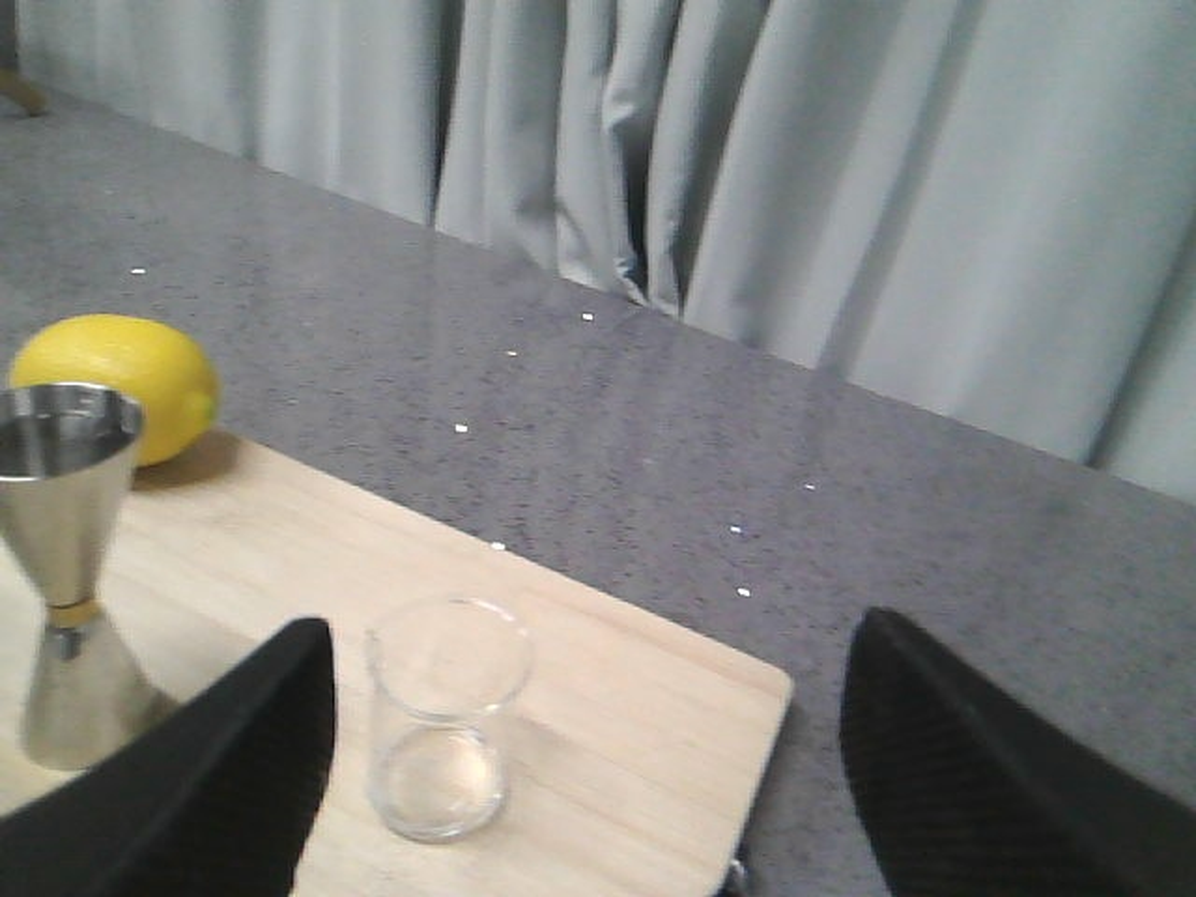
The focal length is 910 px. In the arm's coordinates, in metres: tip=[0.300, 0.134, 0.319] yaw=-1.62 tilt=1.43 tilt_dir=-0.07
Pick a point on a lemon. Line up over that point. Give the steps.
Lemon: at (146, 359)
Where the gripper would land: below the picture
Gap right in the picture ≈ -0.174 m
Gap up in the picture ≈ 0.263 m
Picture right, in the arm's axes = (cos(yaw), sin(yaw)) = (cos(-1.62), sin(-1.62)) = (-0.049, -0.999)
Picture up, in the arm's axes = (-sin(yaw), cos(yaw)) = (0.999, -0.049)
Move = gap right × picture right + gap up × picture up = -0.174 × (-0.049, -0.999) + 0.263 × (0.999, -0.049) = (0.271, 0.161) m
Target = tip + move = (0.300, 0.134) + (0.271, 0.161) = (0.571, 0.295) m
Length of the move = √(0.271² + 0.161²) = 0.315 m
Lined up before the move (within 0.02 m)? 0.315 ≥ 0.02, so no
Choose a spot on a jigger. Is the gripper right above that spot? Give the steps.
Jigger: at (68, 434)
Where the gripper would land: below the picture
Gap right in the picture ≈ -0.141 m
Gap up in the picture ≈ 0.140 m
Picture right, in the arm's axes = (cos(yaw), sin(yaw)) = (cos(-1.62), sin(-1.62)) = (-0.049, -0.999)
Picture up, in the arm's axes = (-sin(yaw), cos(yaw)) = (0.999, -0.049)
Move = gap right × picture right + gap up × picture up = -0.141 × (-0.049, -0.999) + 0.140 × (0.999, -0.049) = (0.147, 0.134) m
Target = tip + move = (0.300, 0.134) + (0.147, 0.134) = (0.447, 0.268) m
Length of the move = √(0.147² + 0.134²) = 0.199 m
Lined up (within 0.02 m)? 0.199 ≥ 0.02, so no
